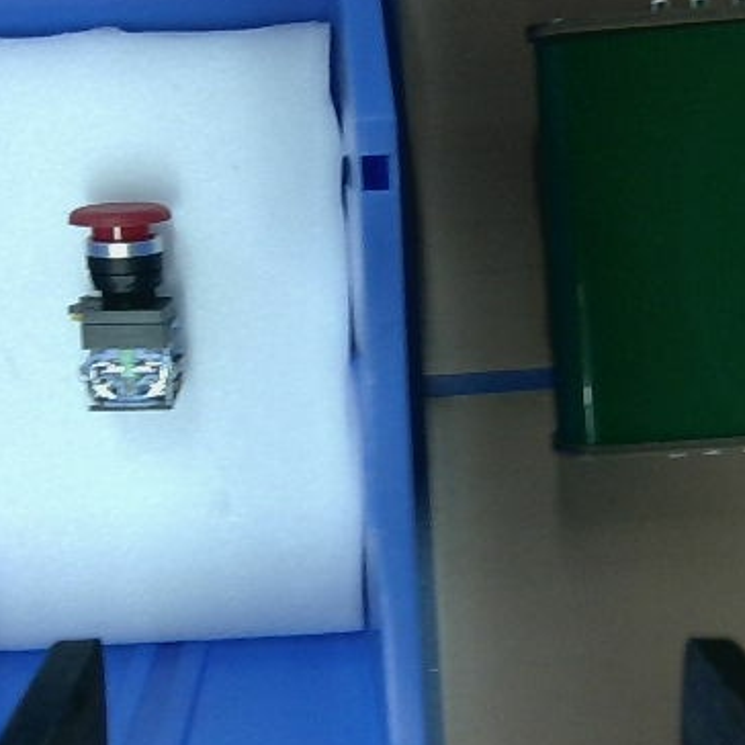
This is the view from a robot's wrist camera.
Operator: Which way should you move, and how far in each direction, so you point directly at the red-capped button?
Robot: Left: 3.7 in / up: 2.8 in
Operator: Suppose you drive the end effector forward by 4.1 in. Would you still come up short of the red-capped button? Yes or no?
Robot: Yes
